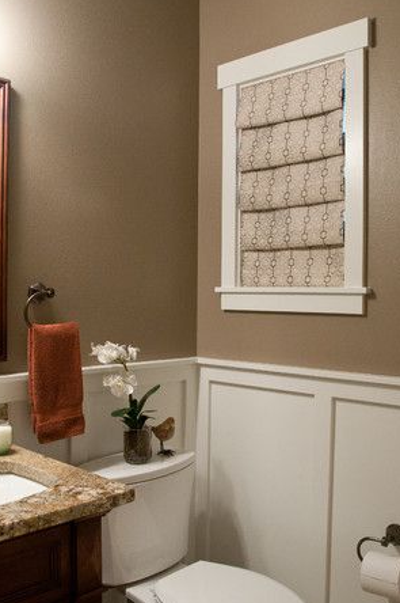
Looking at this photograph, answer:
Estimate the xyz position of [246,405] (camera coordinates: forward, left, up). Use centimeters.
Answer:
(225, -17, -37)

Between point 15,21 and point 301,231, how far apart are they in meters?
1.10

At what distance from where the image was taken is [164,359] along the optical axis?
228 cm

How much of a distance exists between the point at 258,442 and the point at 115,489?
93 centimetres

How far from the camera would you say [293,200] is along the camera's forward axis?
2115 millimetres

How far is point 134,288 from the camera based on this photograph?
218 centimetres

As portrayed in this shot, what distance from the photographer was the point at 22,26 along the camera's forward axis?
1849 millimetres

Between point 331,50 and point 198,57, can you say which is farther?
point 198,57

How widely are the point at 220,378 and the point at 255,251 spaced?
0.49m

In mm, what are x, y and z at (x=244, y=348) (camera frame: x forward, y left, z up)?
(2261, -162, -170)

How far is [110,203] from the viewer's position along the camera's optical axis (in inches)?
82.6

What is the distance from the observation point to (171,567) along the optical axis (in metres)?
1.92

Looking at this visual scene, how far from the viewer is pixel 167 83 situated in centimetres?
230

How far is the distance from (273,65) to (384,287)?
2.85ft

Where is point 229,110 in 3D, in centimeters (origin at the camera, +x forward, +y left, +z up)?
(231, -11, 70)

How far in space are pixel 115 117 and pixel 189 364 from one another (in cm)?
93

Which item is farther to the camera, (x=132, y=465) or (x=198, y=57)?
(x=198, y=57)

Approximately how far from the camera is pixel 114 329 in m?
2.11

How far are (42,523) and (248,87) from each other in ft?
5.48

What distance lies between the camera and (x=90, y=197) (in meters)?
2.03

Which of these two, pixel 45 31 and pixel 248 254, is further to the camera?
pixel 248 254
